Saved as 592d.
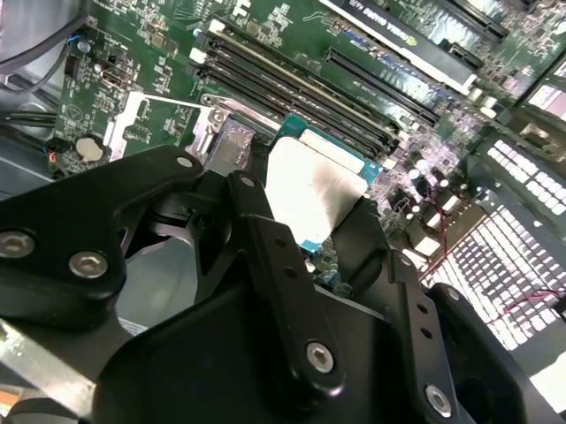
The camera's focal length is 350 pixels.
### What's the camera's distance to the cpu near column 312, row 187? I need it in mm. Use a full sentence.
The z-distance from the camera to the cpu near column 312, row 187 is 145 millimeters.

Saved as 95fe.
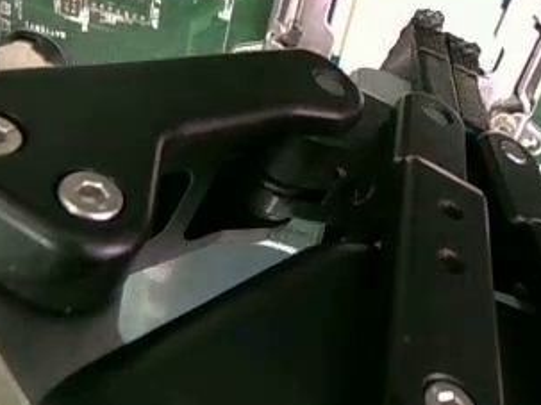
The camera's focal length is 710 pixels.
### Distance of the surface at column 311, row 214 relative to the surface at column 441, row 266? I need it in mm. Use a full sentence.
The direct distance between the surface at column 441, row 266 and the surface at column 311, row 214 works out to 35 millimeters.

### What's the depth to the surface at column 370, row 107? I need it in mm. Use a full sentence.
The surface at column 370, row 107 appears at a camera distance of 119 millimeters.

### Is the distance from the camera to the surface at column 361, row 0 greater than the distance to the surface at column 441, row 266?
yes

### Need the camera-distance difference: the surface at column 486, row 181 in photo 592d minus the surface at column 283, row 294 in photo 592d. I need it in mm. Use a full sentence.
The front-to-back separation from the surface at column 283, row 294 in photo 592d back to the surface at column 486, row 181 in photo 592d is 185 millimeters.

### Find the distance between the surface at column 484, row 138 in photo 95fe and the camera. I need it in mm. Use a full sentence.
The camera sees the surface at column 484, row 138 in photo 95fe at a depth of 121 millimeters.

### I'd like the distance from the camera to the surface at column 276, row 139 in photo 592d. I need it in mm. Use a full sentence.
Relative to the camera, the surface at column 276, row 139 in photo 592d sits at a depth of 135 millimeters.

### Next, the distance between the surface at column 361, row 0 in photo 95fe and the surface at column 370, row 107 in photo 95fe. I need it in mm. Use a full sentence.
Taking depth into account, the surface at column 361, row 0 in photo 95fe and the surface at column 370, row 107 in photo 95fe are 82 millimeters apart.

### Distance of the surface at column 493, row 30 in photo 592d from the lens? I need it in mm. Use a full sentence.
From the lens, the surface at column 493, row 30 in photo 592d is about 214 millimeters away.

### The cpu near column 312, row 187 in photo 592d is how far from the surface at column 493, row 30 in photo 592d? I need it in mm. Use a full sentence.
distance from the surface at column 493, row 30 in photo 592d to the cpu near column 312, row 187 in photo 592d is roughly 170 millimeters

